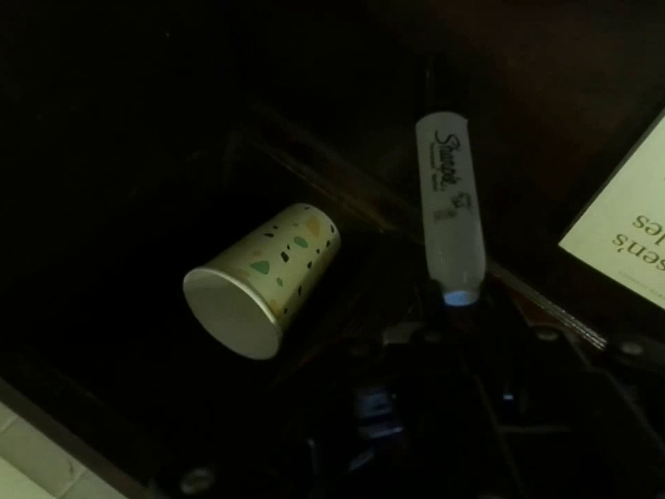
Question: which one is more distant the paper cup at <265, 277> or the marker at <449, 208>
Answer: The paper cup, I'd say.

